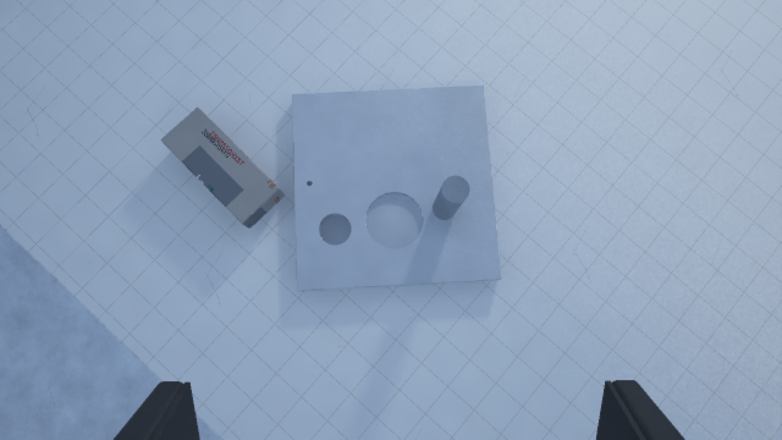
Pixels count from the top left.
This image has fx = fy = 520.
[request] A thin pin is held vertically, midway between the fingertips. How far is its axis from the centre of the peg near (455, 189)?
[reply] around 11.0 cm
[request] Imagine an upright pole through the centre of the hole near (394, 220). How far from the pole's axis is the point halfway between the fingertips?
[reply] around 9.1 cm
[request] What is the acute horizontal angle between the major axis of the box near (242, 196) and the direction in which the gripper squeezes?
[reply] around 45 degrees
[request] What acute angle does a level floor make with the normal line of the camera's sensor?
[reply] around 80 degrees
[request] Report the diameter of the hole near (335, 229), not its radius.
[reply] around 2.5 cm
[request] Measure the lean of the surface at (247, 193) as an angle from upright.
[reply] around 90 degrees
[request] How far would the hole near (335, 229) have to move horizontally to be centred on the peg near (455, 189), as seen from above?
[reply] around 8.6 cm
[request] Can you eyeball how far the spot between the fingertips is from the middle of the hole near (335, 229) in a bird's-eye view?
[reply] around 9.3 cm
